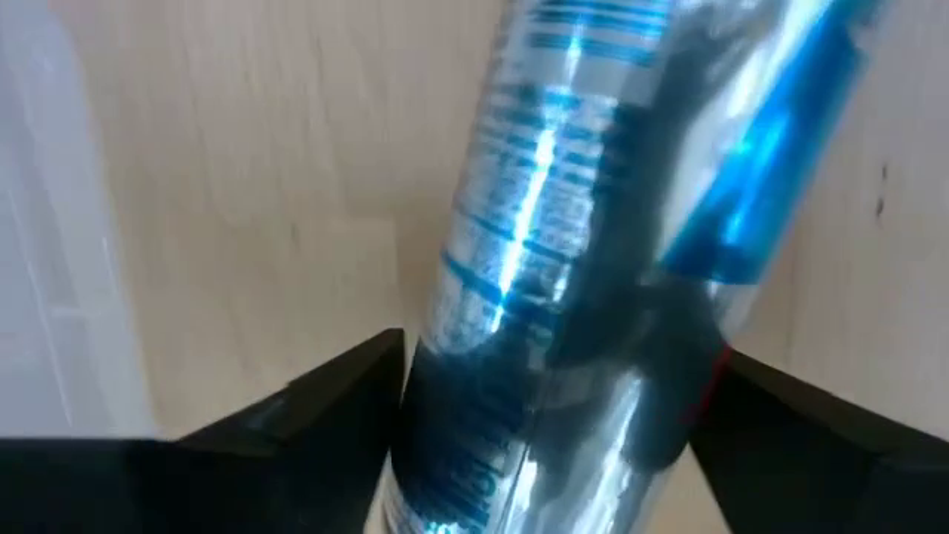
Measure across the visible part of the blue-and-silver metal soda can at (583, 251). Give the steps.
Actual span ≈ 5.0 cm
Edge pixels: (454, 216), (750, 297)
Apparent span = sqrt((750 - 454)^2 + (297 - 216)^2) = 307 px
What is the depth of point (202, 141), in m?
0.110
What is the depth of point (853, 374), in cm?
10.6
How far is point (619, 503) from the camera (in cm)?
8.1
